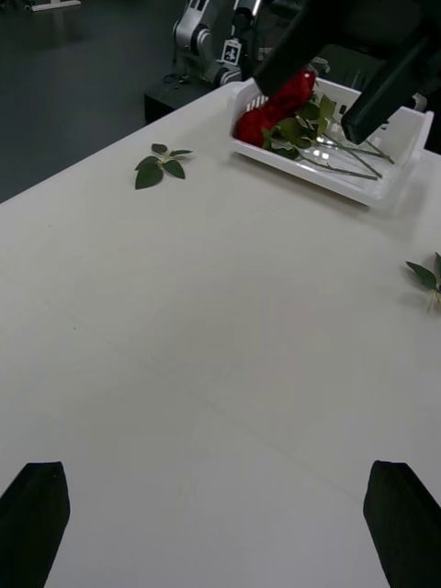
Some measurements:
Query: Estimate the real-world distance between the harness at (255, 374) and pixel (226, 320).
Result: The camera can't see the harness from here.
